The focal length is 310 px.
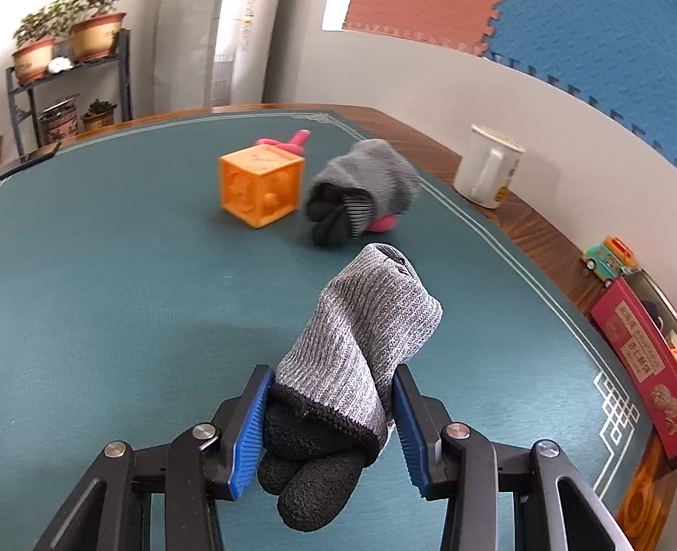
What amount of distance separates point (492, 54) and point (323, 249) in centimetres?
59.3

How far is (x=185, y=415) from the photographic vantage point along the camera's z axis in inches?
5.47

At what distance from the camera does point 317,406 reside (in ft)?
0.30

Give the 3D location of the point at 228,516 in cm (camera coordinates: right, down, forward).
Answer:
(-5.1, 11.2, 10.6)

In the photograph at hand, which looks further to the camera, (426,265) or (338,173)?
(426,265)

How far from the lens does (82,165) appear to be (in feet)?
1.07

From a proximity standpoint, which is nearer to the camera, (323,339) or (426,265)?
(323,339)

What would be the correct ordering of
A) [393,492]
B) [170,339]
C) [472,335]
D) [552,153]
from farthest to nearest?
[552,153], [472,335], [170,339], [393,492]

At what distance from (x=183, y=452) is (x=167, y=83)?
1.52m

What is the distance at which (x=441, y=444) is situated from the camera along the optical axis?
7.0cm

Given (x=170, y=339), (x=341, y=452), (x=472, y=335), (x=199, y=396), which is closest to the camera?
(x=341, y=452)

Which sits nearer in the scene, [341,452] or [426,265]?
[341,452]

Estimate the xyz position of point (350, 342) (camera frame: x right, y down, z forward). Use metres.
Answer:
(0.004, 0.024, 0.109)

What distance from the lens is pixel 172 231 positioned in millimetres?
246

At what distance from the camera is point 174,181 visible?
313 millimetres

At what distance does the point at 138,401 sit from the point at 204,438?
10.6cm

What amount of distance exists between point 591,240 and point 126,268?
2.024 ft

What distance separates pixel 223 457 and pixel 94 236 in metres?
0.27

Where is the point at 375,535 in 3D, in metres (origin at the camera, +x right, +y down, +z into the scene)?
(0.019, 0.125, 0.110)

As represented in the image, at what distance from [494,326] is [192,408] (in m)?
0.23

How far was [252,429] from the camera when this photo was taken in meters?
0.08

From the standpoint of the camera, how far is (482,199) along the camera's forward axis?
0.40m

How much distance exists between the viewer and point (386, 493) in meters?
0.13
